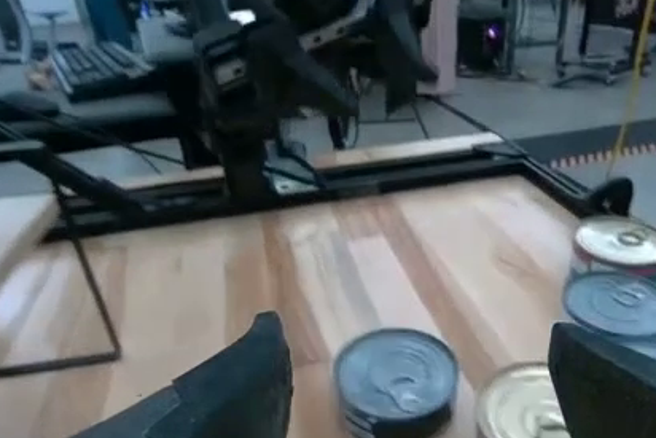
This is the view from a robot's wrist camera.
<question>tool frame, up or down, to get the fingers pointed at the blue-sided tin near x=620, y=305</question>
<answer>To aim directly at the blue-sided tin near x=620, y=305, the end effector must shift, in its own frame, down.</answer>
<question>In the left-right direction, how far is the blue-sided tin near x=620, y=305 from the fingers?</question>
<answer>Just about 17.9 cm to the right.</answer>
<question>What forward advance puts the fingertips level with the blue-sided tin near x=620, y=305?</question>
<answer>26.8 cm forward.</answer>
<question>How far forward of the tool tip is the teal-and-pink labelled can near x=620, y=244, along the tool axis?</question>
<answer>Roughly 34.5 cm ahead of the tips.</answer>
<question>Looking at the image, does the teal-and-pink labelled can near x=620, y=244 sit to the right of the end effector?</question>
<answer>yes</answer>
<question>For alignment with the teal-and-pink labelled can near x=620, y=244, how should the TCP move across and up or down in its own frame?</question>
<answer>It's 20.9 cm to the right and 10.2 cm down.</answer>
